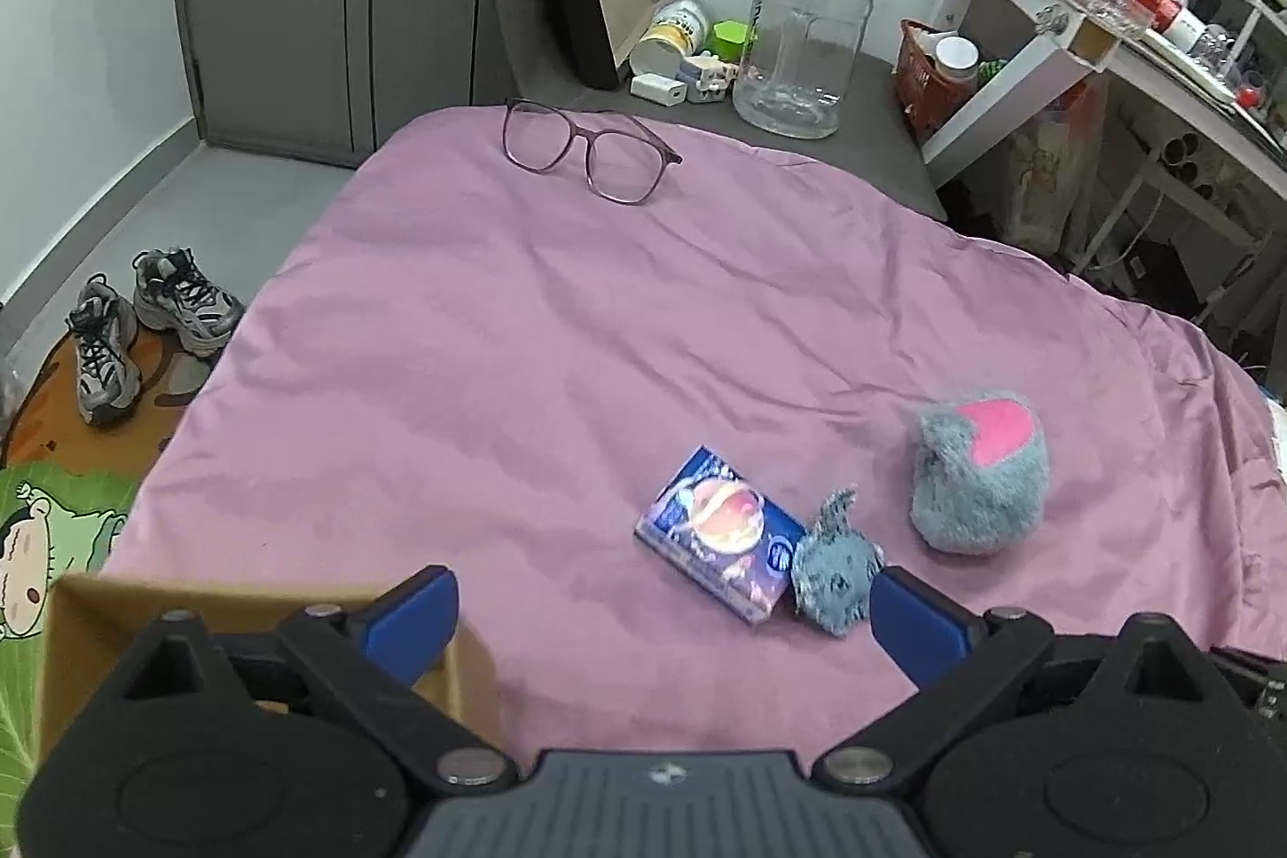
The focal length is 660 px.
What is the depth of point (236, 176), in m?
1.097
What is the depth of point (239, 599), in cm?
16.8
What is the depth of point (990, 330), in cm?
43.7
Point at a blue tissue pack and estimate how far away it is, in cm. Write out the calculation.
Location: (709, 522)
Opposite edges: (666, 488), (789, 583)
Apparent size = √((789 - 666)² + (583 - 488)²) = 155 px
Actual size ≈ 7.2 cm
Depth = focal length · actual size / apparent size = 660 · 7.2 / 155 = 30.7 cm
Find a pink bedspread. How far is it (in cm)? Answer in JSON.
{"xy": [477, 370], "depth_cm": 34.2}
